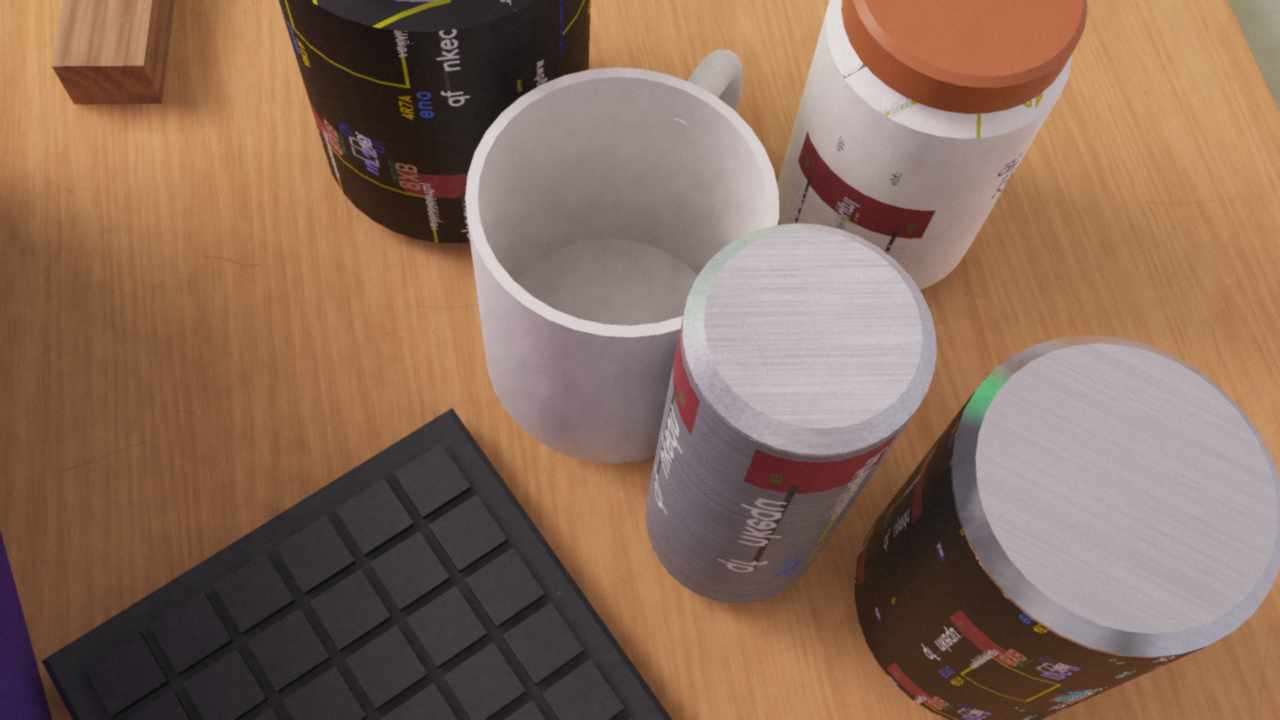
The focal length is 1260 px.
Operator: I'd like to know the distance between the can at (1069, 534) and the mug at (606, 243).
Robot: 192 mm.
Operator: Compute the depth of the mug at (606, 243) in camera coordinates.
Robot: 411 mm.
Operator: What distance is the can at (1069, 534) from the camera at?
Robot: 267 mm.
Operator: depth from camera for pixel (828, 186)
Robot: 369 mm.
Operator: Estimate the camera's range to pixel (891, 232).
Robot: 371 mm.
Operator: How far from the camera would you say pixel (676, 54) is?
Robot: 449 mm.
Operator: Is it more than 200 mm from the camera to pixel (1073, 256)?
Robot: Yes.
